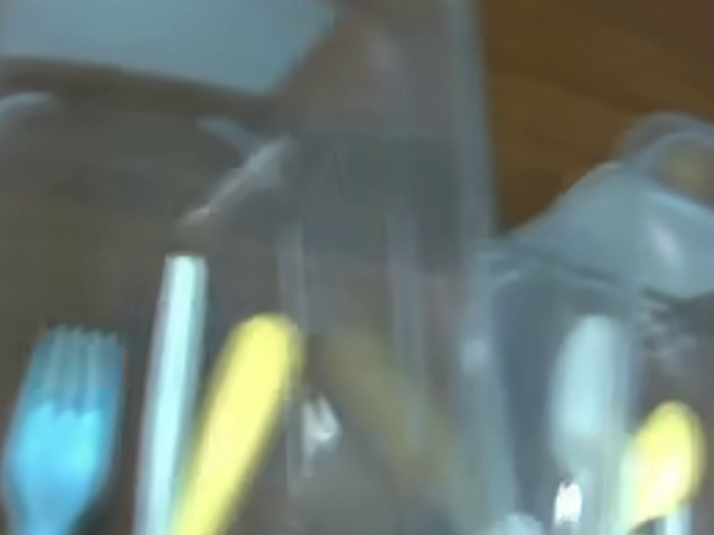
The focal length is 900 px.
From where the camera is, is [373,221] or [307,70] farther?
[373,221]

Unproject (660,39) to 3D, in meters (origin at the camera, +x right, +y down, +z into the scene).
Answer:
(0.137, -0.102, 0.427)

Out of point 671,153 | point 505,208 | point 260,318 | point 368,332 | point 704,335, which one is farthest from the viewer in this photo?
point 704,335

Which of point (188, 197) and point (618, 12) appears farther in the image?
point (618, 12)

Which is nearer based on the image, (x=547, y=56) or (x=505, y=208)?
(x=505, y=208)

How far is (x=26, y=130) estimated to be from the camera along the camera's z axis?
280mm

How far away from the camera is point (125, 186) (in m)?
0.290

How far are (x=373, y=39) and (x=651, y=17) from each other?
21.9 centimetres

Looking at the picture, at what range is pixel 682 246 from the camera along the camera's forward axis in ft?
1.074

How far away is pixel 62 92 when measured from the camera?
288 mm

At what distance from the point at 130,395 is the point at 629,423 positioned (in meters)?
0.185

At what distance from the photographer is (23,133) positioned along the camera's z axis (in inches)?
10.99

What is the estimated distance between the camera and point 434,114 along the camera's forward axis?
0.239 metres

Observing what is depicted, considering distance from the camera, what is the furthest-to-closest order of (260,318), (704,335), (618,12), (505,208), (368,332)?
1. (618,12)
2. (704,335)
3. (505,208)
4. (368,332)
5. (260,318)

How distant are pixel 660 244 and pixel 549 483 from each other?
9.4 cm

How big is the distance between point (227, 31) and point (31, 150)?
2.82 inches

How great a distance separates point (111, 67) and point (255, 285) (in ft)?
0.274

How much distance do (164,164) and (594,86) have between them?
0.199 metres

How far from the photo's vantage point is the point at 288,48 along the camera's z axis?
279 millimetres

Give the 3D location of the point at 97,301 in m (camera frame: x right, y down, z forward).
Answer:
(-0.081, 0.011, 0.276)

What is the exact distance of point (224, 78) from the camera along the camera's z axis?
29.8 centimetres

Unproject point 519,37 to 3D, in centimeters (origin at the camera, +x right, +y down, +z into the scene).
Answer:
(6.6, -9.4, 38.7)

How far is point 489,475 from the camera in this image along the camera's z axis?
32.1 centimetres
